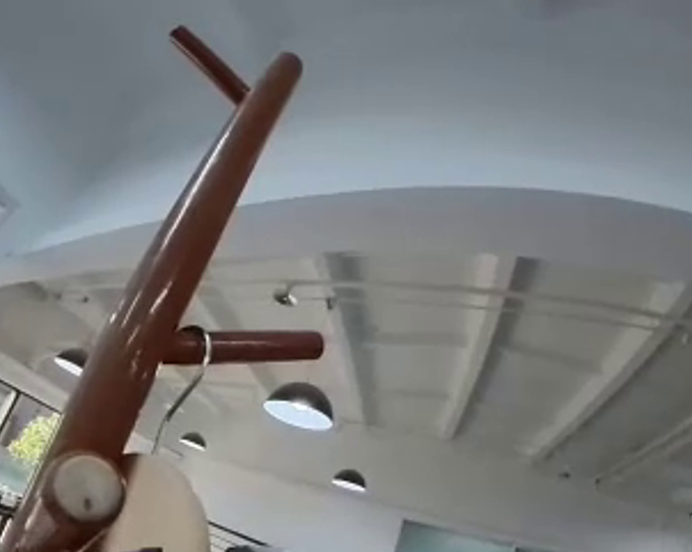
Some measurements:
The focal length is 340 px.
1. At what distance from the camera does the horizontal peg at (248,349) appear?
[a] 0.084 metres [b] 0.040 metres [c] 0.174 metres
[c] 0.174 metres
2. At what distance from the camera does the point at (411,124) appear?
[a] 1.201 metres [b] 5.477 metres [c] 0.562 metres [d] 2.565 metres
[a] 1.201 metres
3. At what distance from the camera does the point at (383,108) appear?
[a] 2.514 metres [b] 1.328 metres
[b] 1.328 metres
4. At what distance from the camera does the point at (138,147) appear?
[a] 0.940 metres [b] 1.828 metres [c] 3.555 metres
[b] 1.828 metres
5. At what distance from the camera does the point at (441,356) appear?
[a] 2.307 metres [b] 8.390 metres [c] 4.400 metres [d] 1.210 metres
[c] 4.400 metres
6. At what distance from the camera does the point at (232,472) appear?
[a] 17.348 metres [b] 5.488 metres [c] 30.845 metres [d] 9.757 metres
[b] 5.488 metres
